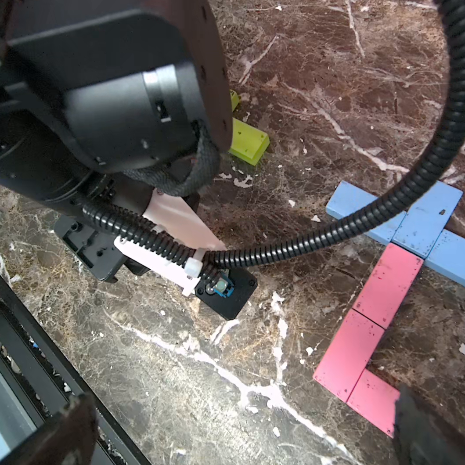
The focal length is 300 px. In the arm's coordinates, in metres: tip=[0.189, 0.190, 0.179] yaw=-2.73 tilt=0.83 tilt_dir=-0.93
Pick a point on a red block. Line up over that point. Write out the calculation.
Red block: at (353, 344)
Spot straight below the gripper: (294, 373)
Offset right in the image ≈ 0.049 m
Offset up in the image ≈ 0.021 m
Image right, in the arm's axes = (cos(yaw), sin(yaw)) = (cos(-2.73), sin(-2.73)) = (-0.916, -0.400)
Image up, in the arm's axes = (-sin(yaw), cos(yaw)) = (0.400, -0.916)
Move = offset right × image right + offset up × image up = 0.049 × (-0.916, -0.400) + 0.021 × (0.400, -0.916) = (-0.036, -0.039) m
Goal = tip + move = (0.189, 0.190) + (-0.036, -0.039) = (0.153, 0.151) m
Distance to move = √((-0.036)² + (-0.039)²) = 0.053 m
Lined up before the move (within 0.02 m)? 0.053 ≥ 0.02, so no
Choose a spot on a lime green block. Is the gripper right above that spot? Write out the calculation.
Lime green block: at (251, 140)
Spot straight below the gripper: (294, 373)
Offset right in the image ≈ -0.031 m
Offset up in the image ≈ 0.208 m
Image right, in the arm's axes = (cos(yaw), sin(yaw)) = (cos(-2.73), sin(-2.73)) = (-0.916, -0.400)
Image up, in the arm's axes = (-sin(yaw), cos(yaw)) = (0.400, -0.916)
Move = offset right × image right + offset up × image up = -0.031 × (-0.916, -0.400) + 0.208 × (0.400, -0.916) = (0.112, -0.178) m
Goal = tip + move = (0.189, 0.190) + (0.112, -0.178) = (0.301, 0.012) m
Distance to move = √(0.112² + (-0.178)²) = 0.210 m
Lined up (within 0.02 m)? 0.210 ≥ 0.02, so no
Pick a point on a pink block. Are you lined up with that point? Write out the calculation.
Pink block: at (380, 298)
Spot straight below the gripper: (294, 373)
Offset right in the image ≈ 0.072 m
Offset up in the image ≈ 0.053 m
Image right, in the arm's axes = (cos(yaw), sin(yaw)) = (cos(-2.73), sin(-2.73)) = (-0.916, -0.400)
Image up, in the arm's axes = (-sin(yaw), cos(yaw)) = (0.400, -0.916)
Move = offset right × image right + offset up × image up = 0.072 × (-0.916, -0.400) + 0.053 × (0.400, -0.916) = (-0.045, -0.077) m
Goal = tip + move = (0.189, 0.190) + (-0.045, -0.077) = (0.144, 0.113) m
Distance to move = √((-0.045)² + (-0.077)²) = 0.089 m
Lined up (within 0.02 m)? 0.089 ≥ 0.02, so no
